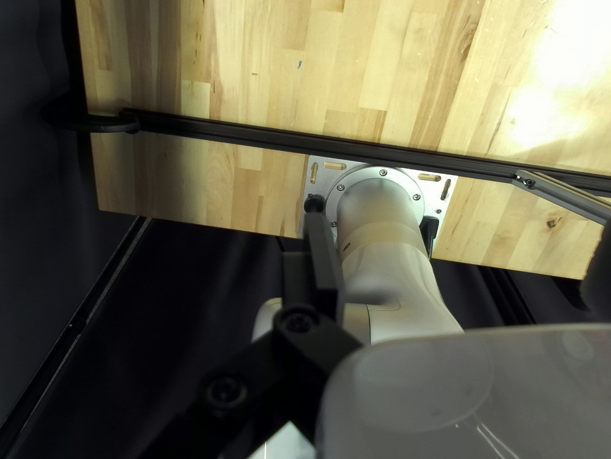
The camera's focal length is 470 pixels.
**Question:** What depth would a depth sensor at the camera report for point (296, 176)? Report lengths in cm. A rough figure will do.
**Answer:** 62

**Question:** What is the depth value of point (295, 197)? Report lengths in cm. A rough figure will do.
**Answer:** 63

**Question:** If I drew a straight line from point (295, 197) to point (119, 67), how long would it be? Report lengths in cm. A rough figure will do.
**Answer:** 27

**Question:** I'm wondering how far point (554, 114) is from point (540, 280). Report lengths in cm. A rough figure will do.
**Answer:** 46

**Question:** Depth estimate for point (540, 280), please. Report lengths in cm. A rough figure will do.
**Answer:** 93

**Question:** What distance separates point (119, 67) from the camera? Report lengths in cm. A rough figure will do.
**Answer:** 55

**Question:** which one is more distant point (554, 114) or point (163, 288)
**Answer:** point (163, 288)

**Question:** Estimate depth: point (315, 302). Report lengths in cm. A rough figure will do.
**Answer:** 11

